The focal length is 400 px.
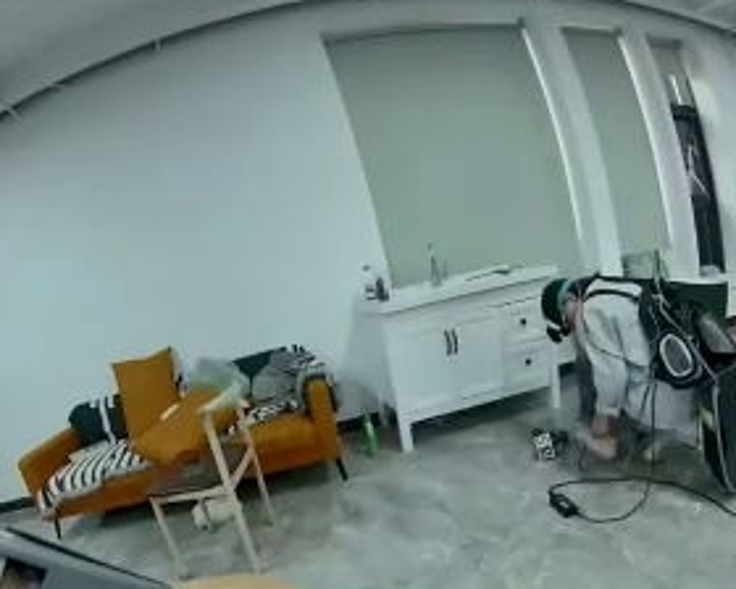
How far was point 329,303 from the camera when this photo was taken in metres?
2.442

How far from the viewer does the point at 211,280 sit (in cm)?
228.4

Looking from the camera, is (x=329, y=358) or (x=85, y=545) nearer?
(x=85, y=545)

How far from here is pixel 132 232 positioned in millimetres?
2182

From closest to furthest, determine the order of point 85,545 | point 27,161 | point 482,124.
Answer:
point 85,545 < point 27,161 < point 482,124

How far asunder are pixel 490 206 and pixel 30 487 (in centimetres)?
328.5

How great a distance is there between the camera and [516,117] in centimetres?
290.9

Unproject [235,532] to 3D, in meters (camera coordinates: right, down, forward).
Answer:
(-0.553, 1.034, 1.452)

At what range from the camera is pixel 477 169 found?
2.788m

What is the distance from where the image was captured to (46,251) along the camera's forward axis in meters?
2.036

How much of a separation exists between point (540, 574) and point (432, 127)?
8.364 ft

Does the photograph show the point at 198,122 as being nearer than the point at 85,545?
No

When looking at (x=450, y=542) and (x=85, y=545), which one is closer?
(x=450, y=542)

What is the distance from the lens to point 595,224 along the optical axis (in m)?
2.920

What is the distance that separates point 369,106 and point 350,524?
2429 mm

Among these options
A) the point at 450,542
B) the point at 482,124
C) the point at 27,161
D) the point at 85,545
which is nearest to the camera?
the point at 450,542

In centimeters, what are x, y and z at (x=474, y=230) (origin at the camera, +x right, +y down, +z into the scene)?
(70.0, -43.2, 275.5)

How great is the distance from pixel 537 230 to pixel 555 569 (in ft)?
7.659

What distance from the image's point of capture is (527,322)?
7.241ft

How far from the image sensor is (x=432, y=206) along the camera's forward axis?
2681 millimetres

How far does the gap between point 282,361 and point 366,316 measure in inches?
21.26

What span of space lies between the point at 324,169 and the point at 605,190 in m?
2.048

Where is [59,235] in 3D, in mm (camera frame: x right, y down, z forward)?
(-1869, -491, 2063)
